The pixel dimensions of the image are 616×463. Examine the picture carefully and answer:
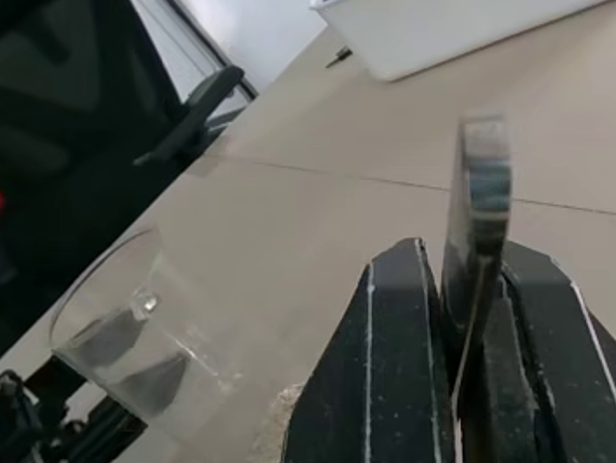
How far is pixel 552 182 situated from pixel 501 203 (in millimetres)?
296

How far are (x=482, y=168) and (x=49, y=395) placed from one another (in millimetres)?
317

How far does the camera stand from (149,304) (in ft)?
0.881

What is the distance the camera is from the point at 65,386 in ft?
1.120

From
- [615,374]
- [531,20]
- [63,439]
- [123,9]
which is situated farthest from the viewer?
[123,9]

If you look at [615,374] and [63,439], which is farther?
[63,439]

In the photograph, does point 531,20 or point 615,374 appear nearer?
point 615,374

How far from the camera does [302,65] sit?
0.752 meters

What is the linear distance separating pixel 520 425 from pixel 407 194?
1.194ft

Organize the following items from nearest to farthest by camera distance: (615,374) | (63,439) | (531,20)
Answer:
(615,374), (63,439), (531,20)

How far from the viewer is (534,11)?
0.442 meters

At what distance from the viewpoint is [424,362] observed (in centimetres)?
6.5

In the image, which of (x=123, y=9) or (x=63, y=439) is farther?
(x=123, y=9)

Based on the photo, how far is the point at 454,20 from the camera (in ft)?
1.560

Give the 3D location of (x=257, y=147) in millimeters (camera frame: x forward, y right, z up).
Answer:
(664, -47, 80)

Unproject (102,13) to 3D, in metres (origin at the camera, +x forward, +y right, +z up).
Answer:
(1.024, -0.298, 0.319)

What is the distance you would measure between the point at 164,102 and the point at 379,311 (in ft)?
3.448

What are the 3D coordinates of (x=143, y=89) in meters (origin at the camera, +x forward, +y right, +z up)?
(1.071, -0.247, 0.216)

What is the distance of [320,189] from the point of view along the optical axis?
0.505m

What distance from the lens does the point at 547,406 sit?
0.060 metres

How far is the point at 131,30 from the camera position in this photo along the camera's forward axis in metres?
1.031

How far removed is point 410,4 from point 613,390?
1.495 feet
